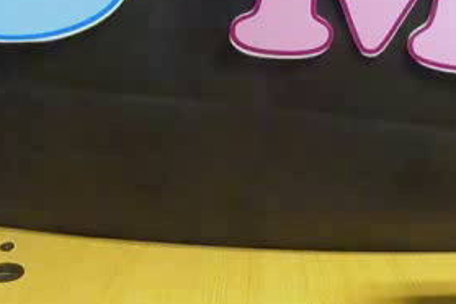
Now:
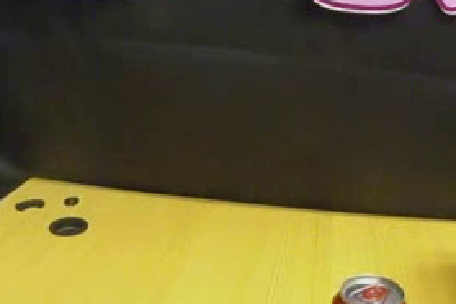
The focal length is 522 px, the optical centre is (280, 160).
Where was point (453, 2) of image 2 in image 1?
[372, 44]
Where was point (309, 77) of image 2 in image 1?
[232, 120]
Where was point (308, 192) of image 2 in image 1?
[236, 230]
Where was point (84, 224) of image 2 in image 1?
[20, 269]
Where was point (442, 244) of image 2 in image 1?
[370, 276]
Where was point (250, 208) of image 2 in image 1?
[181, 248]
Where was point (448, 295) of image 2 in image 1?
out of view
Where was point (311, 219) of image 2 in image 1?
[241, 257]
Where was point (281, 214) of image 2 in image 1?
[212, 253]
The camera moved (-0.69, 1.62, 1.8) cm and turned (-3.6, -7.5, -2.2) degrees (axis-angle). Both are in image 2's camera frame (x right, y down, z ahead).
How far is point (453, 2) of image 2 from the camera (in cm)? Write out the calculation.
Match in image 1: (372, 44)
Lens distortion: too large to triangulate
Depth ≈ 55.1 cm
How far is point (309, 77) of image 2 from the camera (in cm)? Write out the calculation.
Match in image 1: (232, 120)
Lens distortion: too large to triangulate
Depth ≈ 62.9 cm
